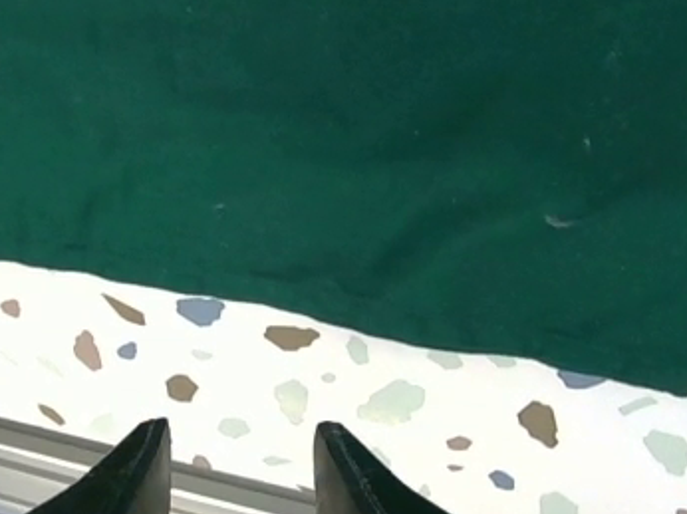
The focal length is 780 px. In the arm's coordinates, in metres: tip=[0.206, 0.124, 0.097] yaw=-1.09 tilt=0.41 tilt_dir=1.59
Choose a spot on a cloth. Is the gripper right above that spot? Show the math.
Cloth: at (445, 98)
Going straight down, the gripper lands at: (358, 213)
Offset right in the picture ≈ 0.018 m
Offset up in the picture ≈ 0.035 m
Picture right, in the arm's axes = (cos(yaw), sin(yaw)) = (cos(-1.09), sin(-1.09)) = (0.462, -0.887)
Picture up, in the arm's axes = (-sin(yaw), cos(yaw)) = (0.887, 0.462)
Move = offset right × picture right + offset up × picture up = 0.018 × (0.462, -0.887) + 0.035 × (0.887, 0.462) = (0.039, 0.000) m
Target = tip + move = (0.206, 0.124) + (0.039, 0.000) = (0.245, 0.124) m
Length of the move = √(0.039² + 0.000²) = 0.039 m
Lined up (within 0.02 m)? 0.039 ≥ 0.02, so no
